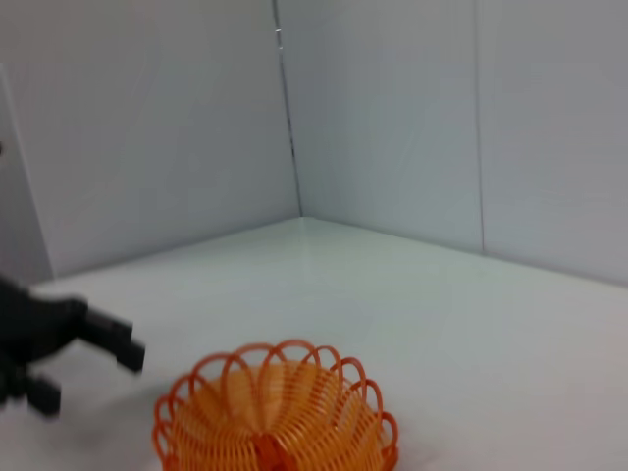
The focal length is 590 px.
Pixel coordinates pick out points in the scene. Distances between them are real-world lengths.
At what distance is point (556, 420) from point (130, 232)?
2.272 feet

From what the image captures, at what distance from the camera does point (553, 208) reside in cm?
59.0

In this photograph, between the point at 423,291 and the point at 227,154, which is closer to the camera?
the point at 423,291

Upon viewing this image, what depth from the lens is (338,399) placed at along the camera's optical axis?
0.369 m

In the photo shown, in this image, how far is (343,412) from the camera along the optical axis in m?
0.359

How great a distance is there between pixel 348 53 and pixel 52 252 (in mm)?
498

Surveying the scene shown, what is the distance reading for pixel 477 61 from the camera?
2.059 feet

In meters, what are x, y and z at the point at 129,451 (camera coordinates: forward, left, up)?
(0.395, 0.126, -0.142)

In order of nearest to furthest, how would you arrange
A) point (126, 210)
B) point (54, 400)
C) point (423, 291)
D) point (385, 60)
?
point (54, 400) < point (423, 291) < point (385, 60) < point (126, 210)

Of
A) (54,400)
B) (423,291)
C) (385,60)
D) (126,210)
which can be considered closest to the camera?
(54,400)

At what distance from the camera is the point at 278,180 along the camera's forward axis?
100.5cm

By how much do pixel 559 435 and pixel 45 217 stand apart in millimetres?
726

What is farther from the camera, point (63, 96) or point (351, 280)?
point (63, 96)

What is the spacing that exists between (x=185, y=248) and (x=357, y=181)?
11.24 inches

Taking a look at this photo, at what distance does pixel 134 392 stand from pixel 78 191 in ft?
1.513

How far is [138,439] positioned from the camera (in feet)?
1.338

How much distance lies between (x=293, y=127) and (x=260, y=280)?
1.188 ft

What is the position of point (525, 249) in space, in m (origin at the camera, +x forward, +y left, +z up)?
(0.633, -0.217, -0.014)

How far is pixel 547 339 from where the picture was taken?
0.466 metres

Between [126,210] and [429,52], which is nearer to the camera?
[429,52]

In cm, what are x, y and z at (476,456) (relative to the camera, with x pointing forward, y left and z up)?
(33.9, -8.8, -12.4)

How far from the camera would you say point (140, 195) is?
893mm

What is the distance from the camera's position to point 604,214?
54.5 cm
